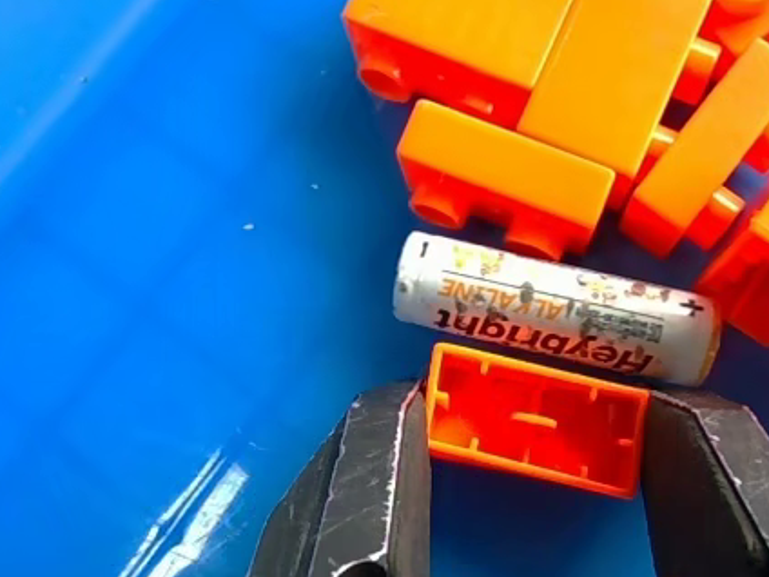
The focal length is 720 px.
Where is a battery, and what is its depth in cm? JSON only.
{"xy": [461, 289], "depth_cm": 10.1}
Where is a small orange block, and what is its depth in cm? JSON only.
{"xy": [501, 412], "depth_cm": 9.6}
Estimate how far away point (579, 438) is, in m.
0.10
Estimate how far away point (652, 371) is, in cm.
10.3
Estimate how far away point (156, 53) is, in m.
0.12
